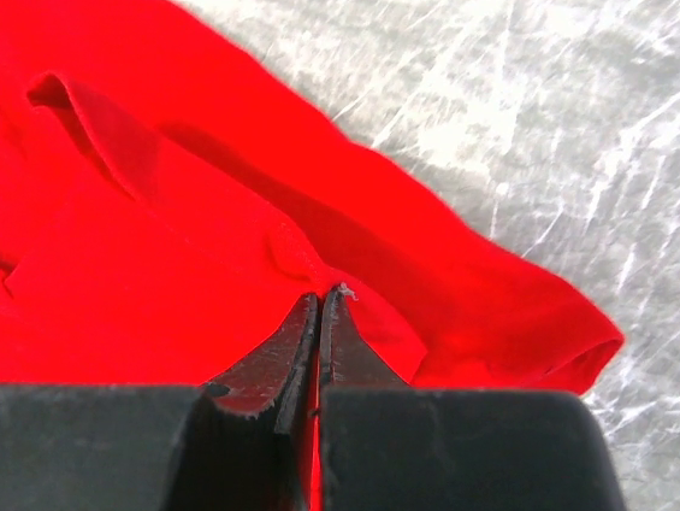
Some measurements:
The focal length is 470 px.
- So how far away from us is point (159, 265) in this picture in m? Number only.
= 0.221
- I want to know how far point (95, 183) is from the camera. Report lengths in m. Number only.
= 0.218
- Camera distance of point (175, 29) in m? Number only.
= 0.207
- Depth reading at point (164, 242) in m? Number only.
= 0.219
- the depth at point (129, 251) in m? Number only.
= 0.220
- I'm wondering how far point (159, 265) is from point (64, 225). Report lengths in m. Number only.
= 0.048
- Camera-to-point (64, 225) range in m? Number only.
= 0.219
